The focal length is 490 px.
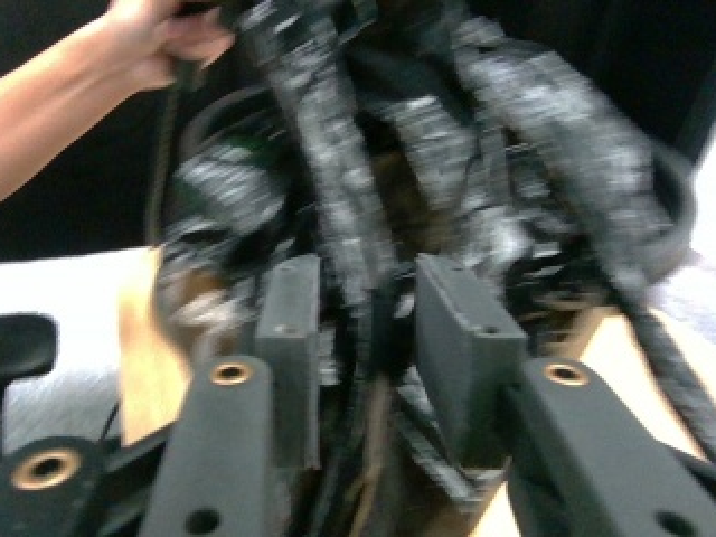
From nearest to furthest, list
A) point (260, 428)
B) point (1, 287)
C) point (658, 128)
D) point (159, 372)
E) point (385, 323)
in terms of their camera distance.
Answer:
point (260, 428)
point (385, 323)
point (159, 372)
point (1, 287)
point (658, 128)

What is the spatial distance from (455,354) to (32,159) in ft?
1.40

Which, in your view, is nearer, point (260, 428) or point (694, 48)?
point (260, 428)

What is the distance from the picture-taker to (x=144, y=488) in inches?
2.38

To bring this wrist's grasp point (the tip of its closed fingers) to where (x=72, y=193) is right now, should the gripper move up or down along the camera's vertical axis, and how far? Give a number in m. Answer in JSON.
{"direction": "up", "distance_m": 0.201}

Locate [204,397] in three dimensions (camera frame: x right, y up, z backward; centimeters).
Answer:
(-2.1, -1.7, -6.5)

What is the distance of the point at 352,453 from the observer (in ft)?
0.42

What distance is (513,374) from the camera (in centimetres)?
7.9

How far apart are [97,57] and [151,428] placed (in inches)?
11.74

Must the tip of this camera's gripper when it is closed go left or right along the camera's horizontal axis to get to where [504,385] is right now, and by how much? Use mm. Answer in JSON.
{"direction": "right", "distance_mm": 22}

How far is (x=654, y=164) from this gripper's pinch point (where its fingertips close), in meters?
0.21

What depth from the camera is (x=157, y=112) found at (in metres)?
1.17

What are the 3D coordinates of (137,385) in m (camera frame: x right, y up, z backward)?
(-0.204, -0.108, -0.435)

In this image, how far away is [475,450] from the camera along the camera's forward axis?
0.08 meters

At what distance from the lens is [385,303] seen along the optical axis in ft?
0.45

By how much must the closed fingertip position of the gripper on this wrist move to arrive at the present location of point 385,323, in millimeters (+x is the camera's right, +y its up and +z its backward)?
(6, -9, -22)

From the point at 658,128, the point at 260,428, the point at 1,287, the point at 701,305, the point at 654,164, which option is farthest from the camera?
the point at 701,305

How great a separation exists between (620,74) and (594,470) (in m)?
1.64

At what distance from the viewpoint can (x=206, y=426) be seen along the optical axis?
0.06 meters

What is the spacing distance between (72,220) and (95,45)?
1.07 m

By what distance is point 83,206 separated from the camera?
1238 millimetres

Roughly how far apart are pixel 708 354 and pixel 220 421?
626 mm

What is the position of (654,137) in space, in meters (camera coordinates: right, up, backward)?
(0.822, 0.365, -1.404)

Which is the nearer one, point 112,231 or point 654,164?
point 654,164

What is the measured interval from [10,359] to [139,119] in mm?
858

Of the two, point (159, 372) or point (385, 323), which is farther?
point (159, 372)

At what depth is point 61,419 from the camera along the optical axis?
106.6 cm
